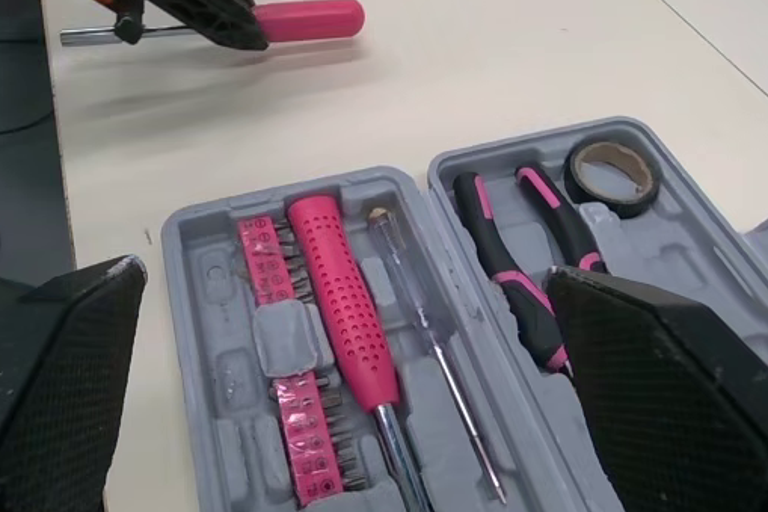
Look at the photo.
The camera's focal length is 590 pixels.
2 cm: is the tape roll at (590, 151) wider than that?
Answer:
yep
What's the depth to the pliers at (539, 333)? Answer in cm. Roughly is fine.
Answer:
The depth is 24 cm.
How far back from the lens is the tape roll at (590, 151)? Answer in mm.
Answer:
That's 291 mm.
